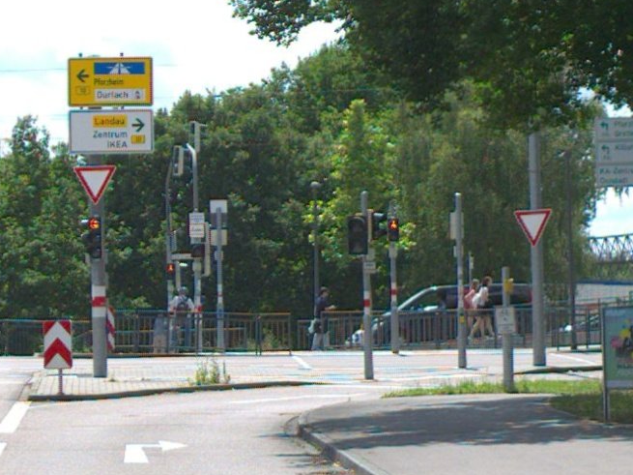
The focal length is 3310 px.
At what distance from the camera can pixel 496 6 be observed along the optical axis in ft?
148

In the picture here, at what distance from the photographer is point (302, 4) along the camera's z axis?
1641 inches

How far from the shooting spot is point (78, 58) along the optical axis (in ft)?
212

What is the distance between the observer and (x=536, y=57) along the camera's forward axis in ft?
131

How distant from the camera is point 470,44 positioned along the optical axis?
3834cm

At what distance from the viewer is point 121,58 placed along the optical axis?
64.5 m

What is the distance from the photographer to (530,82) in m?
44.9
